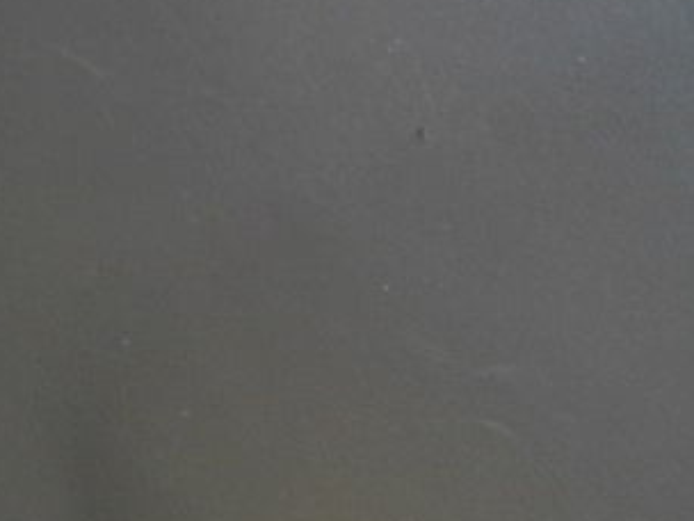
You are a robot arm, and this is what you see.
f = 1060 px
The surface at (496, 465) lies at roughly 0.192 meters from the camera.
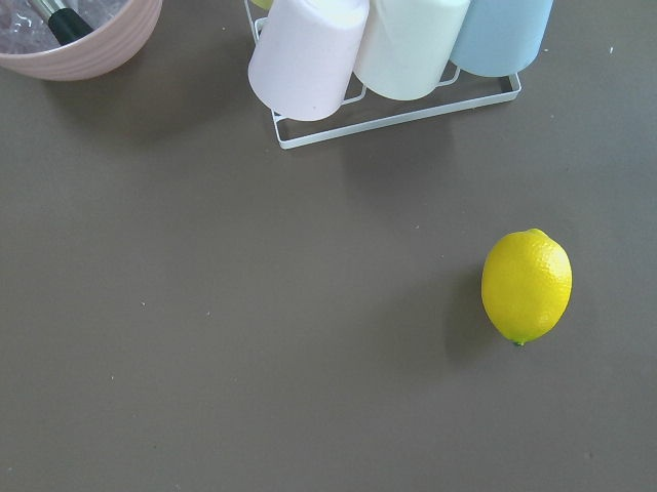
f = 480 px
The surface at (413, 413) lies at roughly 0.393 meters from the camera.
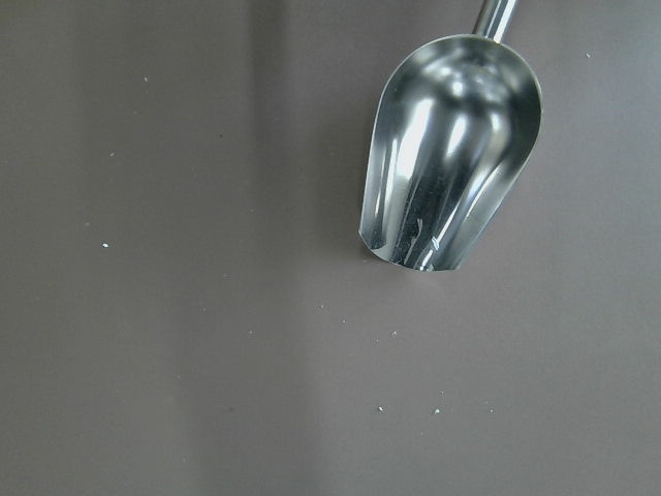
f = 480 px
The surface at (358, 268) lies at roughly 0.335 meters from the camera.
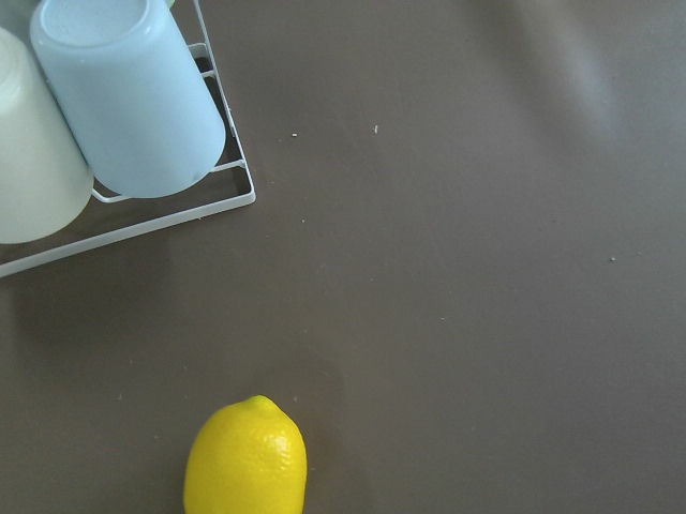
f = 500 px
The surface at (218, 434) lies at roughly 0.266 meters from the camera.
